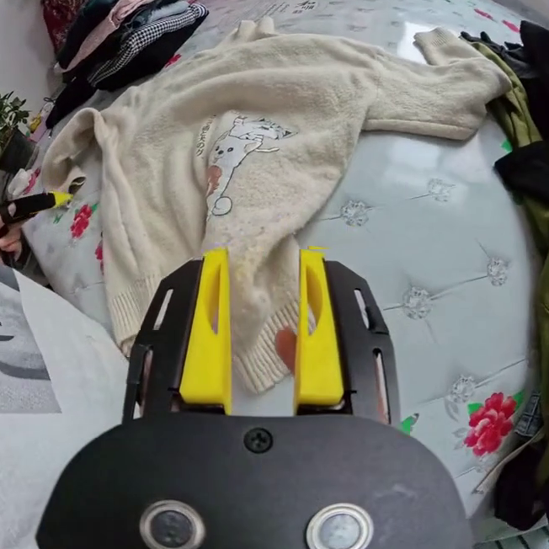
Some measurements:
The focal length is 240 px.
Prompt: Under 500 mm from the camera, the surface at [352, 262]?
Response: Yes.

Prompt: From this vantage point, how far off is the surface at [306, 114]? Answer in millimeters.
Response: 273 mm.

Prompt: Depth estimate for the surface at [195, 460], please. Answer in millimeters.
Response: 42 mm.

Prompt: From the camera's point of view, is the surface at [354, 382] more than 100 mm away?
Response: No.

